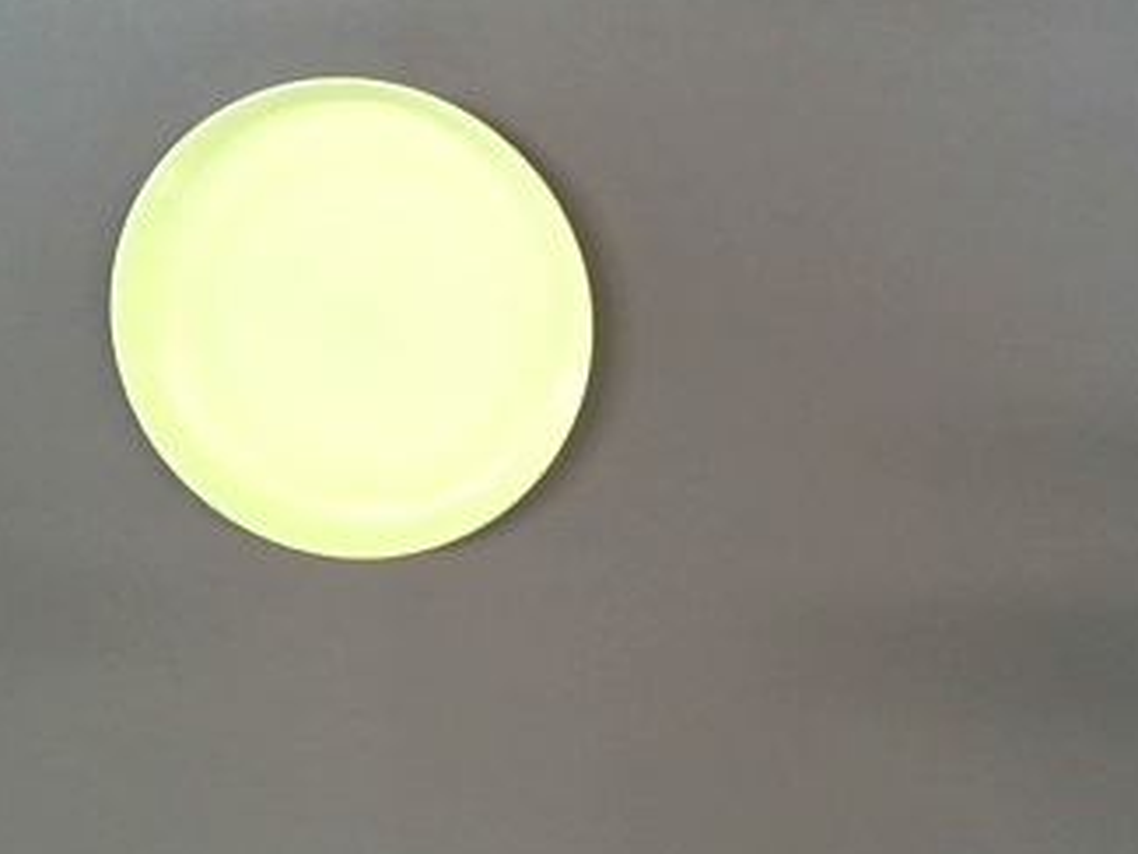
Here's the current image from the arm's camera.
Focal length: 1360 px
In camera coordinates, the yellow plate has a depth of 53 centimeters.
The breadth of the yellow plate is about 18 centimeters.
